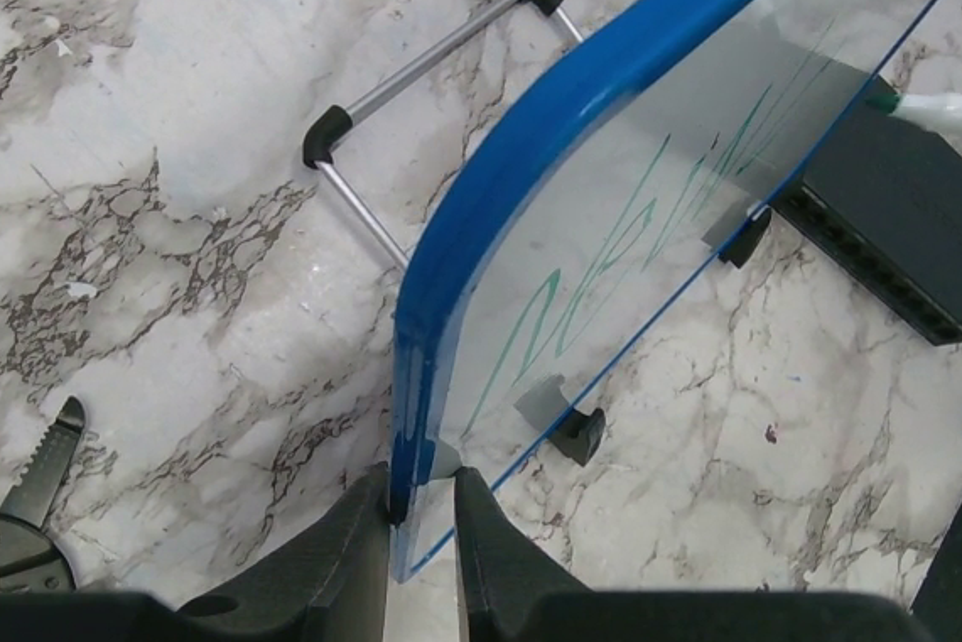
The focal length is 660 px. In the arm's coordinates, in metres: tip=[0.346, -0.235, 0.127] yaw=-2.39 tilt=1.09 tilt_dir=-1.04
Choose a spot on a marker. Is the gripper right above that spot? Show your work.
Marker: at (951, 112)
Spot straight below the gripper: (325, 494)
Offset right in the image ≈ 0.099 m
Offset up in the image ≈ 0.078 m
Image right, in the arm's axes = (cos(yaw), sin(yaw)) = (cos(-2.39), sin(-2.39)) = (-0.731, -0.683)
Image up, in the arm's axes = (-sin(yaw), cos(yaw)) = (0.683, -0.731)
Move = offset right × image right + offset up × image up = 0.099 × (-0.731, -0.683) + 0.078 × (0.683, -0.731) = (-0.019, -0.125) m
New position = tip + move = (0.346, -0.235) + (-0.019, -0.125) = (0.327, -0.360) m
Length of the move = √((-0.019)² + (-0.125)²) = 0.126 m
Lined up (within 0.02 m)? 0.126 ≥ 0.02, so no
